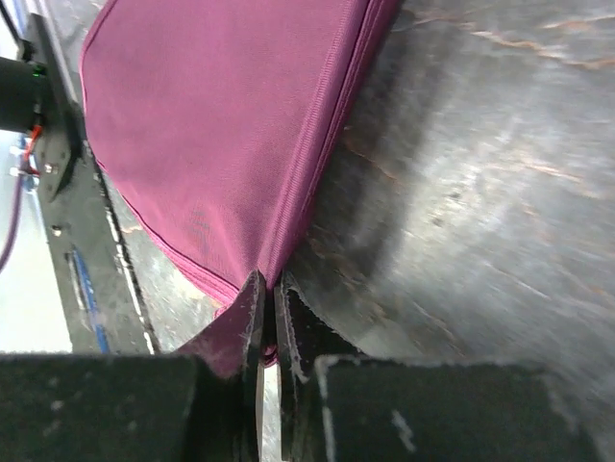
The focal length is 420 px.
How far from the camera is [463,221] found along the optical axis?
0.408ft

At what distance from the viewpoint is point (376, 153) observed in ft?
0.471

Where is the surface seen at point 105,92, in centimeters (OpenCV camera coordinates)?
(-13.4, -9.1, 26.4)

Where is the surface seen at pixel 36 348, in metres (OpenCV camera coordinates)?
(-0.267, 0.116, 0.387)

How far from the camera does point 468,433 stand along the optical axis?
1.22 inches

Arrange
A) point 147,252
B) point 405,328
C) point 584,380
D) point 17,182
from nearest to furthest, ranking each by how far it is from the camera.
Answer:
point 584,380
point 405,328
point 147,252
point 17,182

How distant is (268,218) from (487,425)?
0.136 metres

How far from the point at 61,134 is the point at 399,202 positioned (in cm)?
30.8

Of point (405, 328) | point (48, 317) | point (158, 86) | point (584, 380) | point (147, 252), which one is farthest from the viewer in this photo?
point (48, 317)

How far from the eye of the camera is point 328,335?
88mm

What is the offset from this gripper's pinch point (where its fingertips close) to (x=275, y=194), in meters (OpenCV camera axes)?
(0.000, -0.032, 0.015)

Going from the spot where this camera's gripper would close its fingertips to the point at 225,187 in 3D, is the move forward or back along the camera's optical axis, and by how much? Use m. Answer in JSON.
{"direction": "forward", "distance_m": 0.032}

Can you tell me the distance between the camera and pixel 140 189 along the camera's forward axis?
22.9 cm

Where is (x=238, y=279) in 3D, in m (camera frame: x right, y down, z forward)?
(-0.028, 0.020, 0.169)

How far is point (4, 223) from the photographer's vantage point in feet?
1.574

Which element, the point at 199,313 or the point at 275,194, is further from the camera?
the point at 199,313

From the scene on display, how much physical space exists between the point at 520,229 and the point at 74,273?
0.314m

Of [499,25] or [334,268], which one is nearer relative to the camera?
[499,25]

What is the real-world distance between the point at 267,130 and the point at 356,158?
42mm

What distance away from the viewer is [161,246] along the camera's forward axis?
0.213 metres

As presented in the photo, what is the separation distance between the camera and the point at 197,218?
193mm

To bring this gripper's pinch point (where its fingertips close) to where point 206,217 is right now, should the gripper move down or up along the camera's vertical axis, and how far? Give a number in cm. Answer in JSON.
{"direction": "up", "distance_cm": 2.4}

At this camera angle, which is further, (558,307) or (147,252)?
(147,252)

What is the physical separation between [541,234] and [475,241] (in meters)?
0.017

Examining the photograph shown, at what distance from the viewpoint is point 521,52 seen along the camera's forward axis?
0.115 metres

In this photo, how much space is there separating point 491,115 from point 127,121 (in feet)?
0.680

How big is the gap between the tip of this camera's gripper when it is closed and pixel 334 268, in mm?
24
